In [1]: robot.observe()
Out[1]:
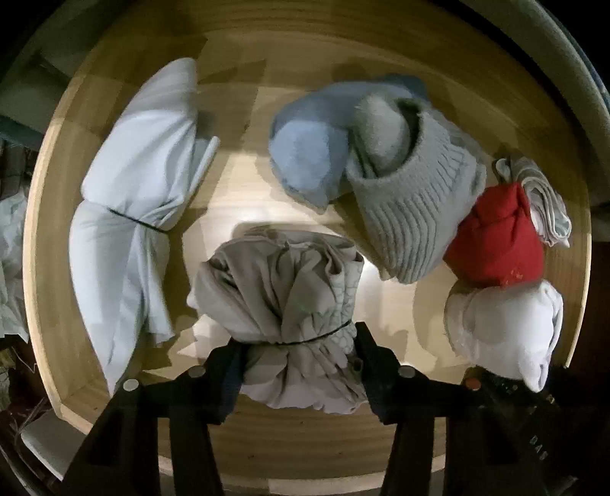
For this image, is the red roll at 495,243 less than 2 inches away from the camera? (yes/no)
no

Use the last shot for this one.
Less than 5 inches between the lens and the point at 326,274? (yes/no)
yes

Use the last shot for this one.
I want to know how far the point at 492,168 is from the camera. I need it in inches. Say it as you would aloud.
six inches

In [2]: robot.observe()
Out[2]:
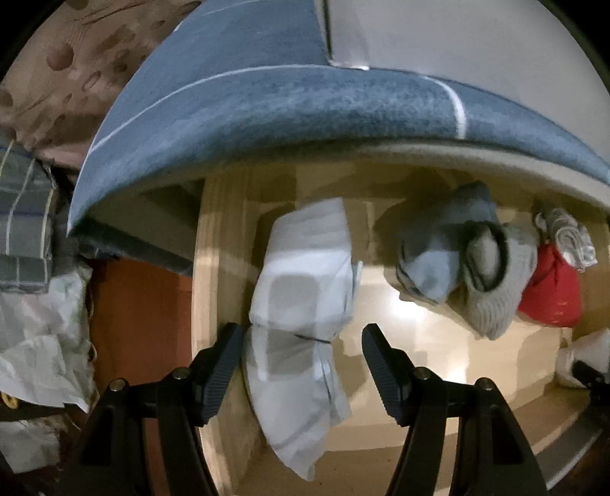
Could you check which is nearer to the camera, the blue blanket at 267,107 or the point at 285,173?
the blue blanket at 267,107

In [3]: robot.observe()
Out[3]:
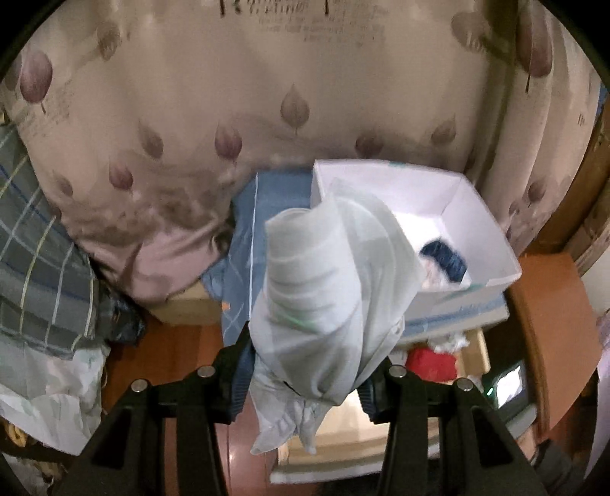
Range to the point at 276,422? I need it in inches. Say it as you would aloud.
four inches

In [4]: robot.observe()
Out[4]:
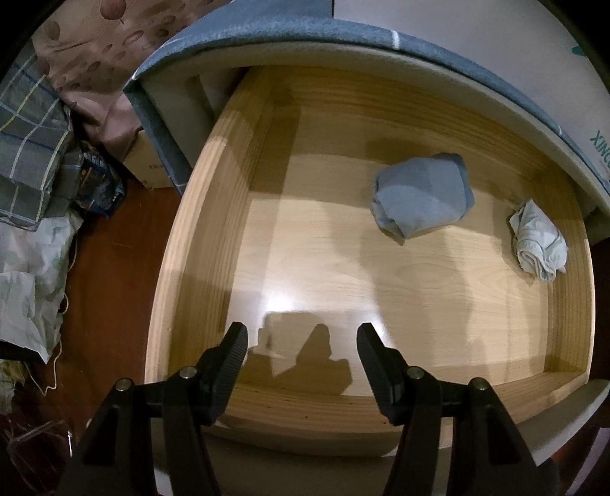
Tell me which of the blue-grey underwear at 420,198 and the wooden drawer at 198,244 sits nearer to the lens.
the wooden drawer

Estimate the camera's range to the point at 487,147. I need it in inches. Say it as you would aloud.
eight inches

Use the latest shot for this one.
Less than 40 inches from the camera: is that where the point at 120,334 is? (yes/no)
yes

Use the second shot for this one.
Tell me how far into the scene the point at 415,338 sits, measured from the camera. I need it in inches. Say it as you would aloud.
six inches

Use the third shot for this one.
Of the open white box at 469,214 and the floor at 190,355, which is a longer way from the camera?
the floor

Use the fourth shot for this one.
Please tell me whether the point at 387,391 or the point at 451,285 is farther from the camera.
the point at 451,285

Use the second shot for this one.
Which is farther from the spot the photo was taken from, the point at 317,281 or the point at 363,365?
the point at 363,365

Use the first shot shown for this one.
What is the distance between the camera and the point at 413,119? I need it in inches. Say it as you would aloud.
three inches

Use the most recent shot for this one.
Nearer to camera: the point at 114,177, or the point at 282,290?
the point at 282,290

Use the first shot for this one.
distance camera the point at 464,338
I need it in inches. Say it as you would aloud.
five inches

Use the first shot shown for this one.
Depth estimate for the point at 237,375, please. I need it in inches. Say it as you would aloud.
three inches

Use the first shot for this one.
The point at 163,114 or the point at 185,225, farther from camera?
the point at 185,225

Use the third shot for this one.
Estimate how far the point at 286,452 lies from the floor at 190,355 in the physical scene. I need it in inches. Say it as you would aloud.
twenty-two inches

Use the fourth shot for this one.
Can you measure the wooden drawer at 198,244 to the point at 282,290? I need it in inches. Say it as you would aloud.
three inches

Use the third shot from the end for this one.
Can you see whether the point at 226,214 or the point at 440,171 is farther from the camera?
the point at 440,171

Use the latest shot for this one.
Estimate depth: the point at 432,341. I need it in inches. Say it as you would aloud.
six inches

